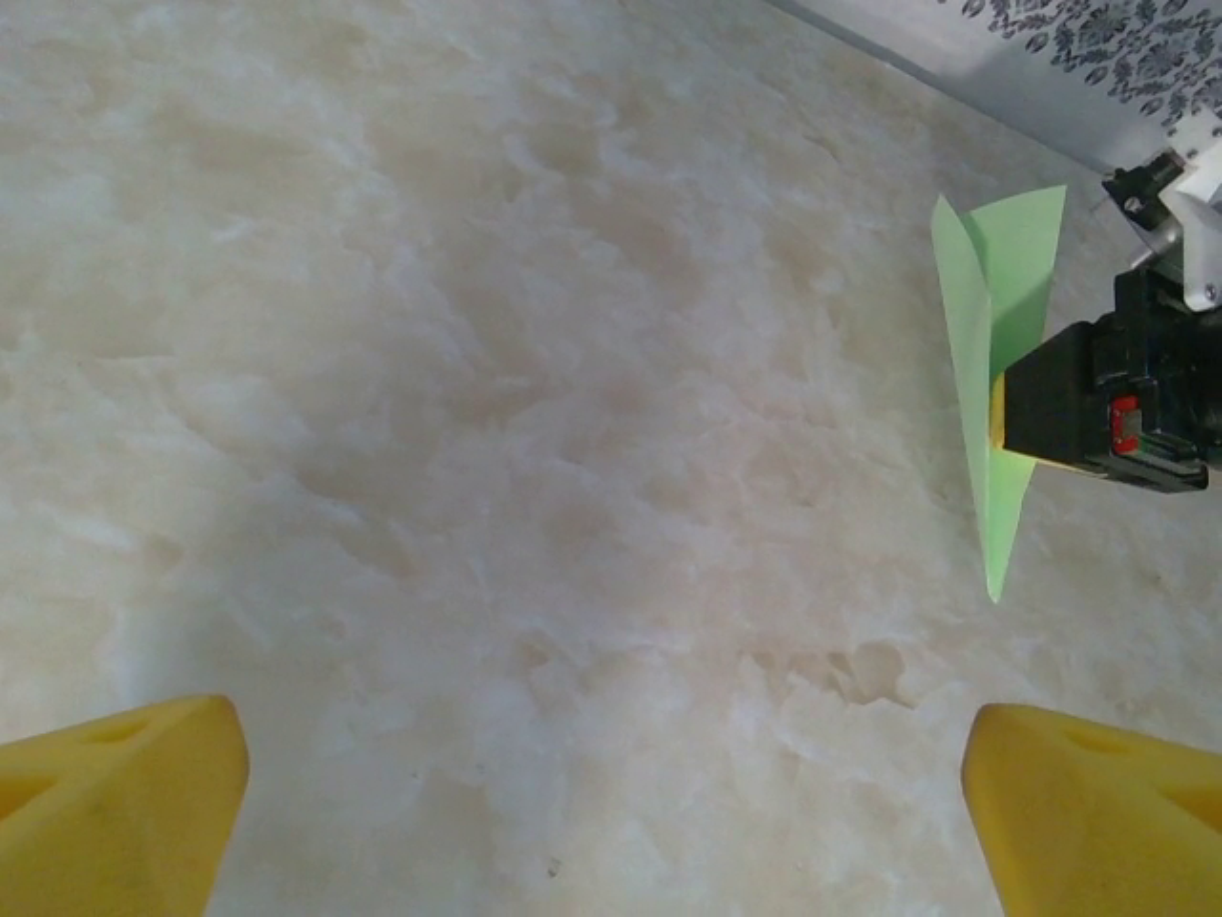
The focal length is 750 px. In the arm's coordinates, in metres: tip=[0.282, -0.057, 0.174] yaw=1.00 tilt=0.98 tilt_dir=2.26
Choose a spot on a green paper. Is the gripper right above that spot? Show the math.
Green paper: pixel (995, 253)
Spot straight below the gripper: (383, 795)
Error right in the image ≈ 0.239 m
Error up in the image ≈ 0.235 m
Image right, in the arm's axes = (cos(yaw), sin(yaw)) = (cos(1.00), sin(1.00)) = (0.540, 0.841)
Image up, in the arm's axes = (-sin(yaw), cos(yaw)) = (-0.841, 0.540)
Move = error right · image right + error up · image up = 0.239 · (0.540, 0.841) + 0.235 · (-0.841, 0.540) = (-0.069, 0.328) m
Target = tip + move = (0.282, -0.057) + (-0.069, 0.328) = (0.213, 0.271) m
Length of the move = √((-0.069)² + 0.328²) = 0.335 m
Lined up (within 0.02 m)? 0.335 ≥ 0.02, so no
